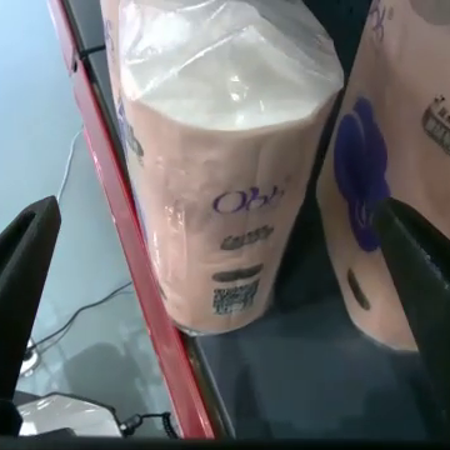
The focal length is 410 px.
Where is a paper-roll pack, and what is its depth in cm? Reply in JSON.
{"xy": [231, 69], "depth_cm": 12.3}
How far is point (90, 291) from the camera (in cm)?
129.7
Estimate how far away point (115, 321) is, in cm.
123.9
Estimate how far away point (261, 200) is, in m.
0.15
